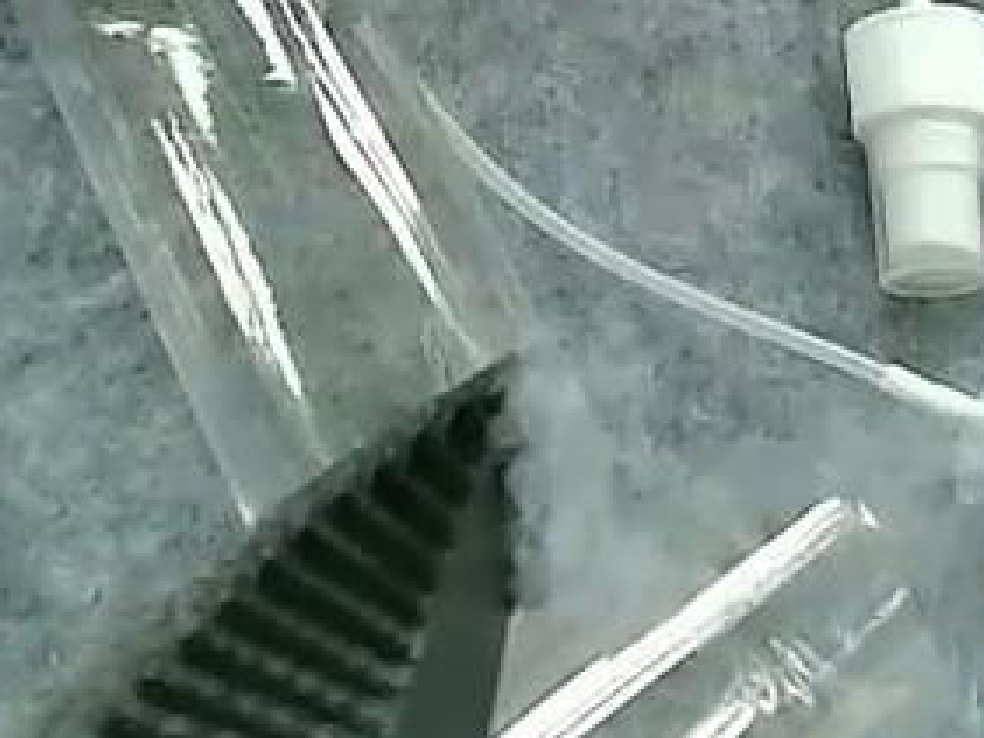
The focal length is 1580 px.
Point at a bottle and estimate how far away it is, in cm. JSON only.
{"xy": [327, 281], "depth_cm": 21.7}
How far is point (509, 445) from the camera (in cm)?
12.4
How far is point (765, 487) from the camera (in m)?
0.222
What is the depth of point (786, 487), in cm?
22.3
